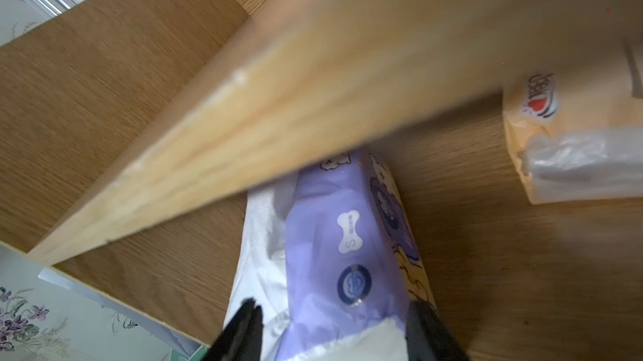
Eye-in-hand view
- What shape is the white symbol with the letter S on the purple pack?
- It is shaped like a bone.
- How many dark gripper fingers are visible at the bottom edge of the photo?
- There are two gripper fingers.
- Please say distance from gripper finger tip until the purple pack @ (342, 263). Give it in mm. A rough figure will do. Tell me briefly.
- About 37mm from the purple pack @ (342, 263).
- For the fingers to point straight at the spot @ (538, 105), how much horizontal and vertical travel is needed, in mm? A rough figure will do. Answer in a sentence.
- Move 92mm right and 44mm up.
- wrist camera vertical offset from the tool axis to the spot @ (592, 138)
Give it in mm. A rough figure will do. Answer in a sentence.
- Shift 37mm up to line up.
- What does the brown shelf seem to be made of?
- Wood or wood-look board
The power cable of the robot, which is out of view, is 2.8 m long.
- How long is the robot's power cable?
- 2.8 m
